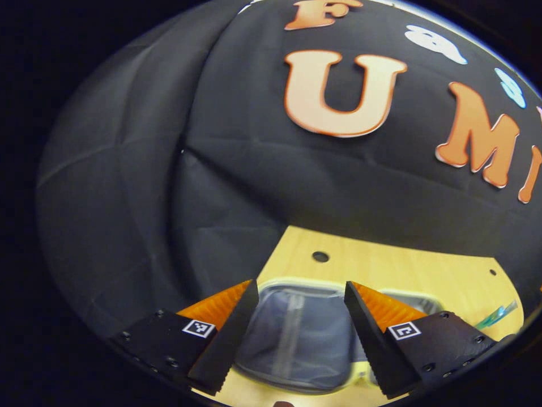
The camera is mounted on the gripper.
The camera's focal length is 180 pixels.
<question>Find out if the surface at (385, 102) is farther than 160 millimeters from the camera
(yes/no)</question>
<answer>Yes.</answer>
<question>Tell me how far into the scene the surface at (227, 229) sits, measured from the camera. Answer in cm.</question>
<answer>68.4 centimeters.</answer>
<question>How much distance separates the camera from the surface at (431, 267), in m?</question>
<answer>0.413 meters.</answer>
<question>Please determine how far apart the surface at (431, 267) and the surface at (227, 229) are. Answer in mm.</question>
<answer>788 millimeters.</answer>
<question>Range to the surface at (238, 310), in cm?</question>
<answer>9.6 centimeters.</answer>
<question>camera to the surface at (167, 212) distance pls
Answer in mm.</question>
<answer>571 millimeters.</answer>
